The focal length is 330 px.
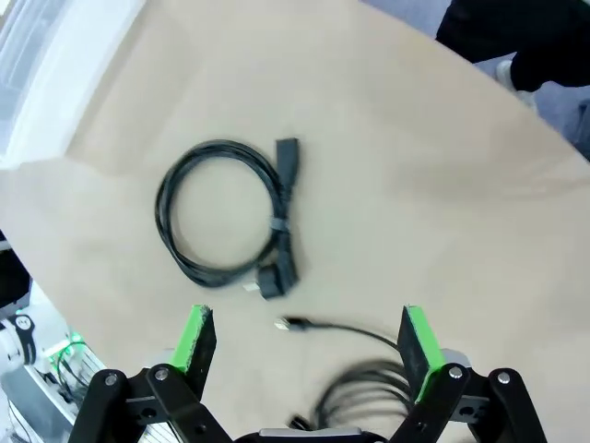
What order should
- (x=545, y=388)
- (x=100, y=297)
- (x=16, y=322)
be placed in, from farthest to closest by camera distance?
(x=16, y=322)
(x=100, y=297)
(x=545, y=388)

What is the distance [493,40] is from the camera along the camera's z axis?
464 millimetres

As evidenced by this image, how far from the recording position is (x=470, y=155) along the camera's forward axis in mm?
288

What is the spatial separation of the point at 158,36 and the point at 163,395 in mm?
424

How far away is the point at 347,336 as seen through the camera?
340mm

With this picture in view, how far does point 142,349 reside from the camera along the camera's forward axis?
41.3 cm

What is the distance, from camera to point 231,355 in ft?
1.236

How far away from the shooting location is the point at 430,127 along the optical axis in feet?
0.968

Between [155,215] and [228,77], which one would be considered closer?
[228,77]

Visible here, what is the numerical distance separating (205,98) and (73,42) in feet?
0.616

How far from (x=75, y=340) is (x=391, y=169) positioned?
30.35 inches

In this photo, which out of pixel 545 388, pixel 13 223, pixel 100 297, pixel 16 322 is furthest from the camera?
pixel 16 322

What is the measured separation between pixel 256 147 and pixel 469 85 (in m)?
0.228

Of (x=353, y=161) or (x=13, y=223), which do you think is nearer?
(x=353, y=161)

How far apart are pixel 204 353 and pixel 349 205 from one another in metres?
0.229

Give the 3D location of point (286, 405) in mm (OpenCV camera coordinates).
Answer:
(-13, 214, 368)

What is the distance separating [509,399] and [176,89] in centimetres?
41.1

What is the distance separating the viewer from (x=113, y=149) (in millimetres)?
388

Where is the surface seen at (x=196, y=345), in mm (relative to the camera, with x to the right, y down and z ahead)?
(-38, 44, 119)

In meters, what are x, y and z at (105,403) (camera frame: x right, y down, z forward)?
(-0.060, 0.054, 0.082)

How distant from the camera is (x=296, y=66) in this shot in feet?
1.047

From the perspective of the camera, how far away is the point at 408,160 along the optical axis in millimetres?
304

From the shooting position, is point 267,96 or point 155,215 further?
point 155,215
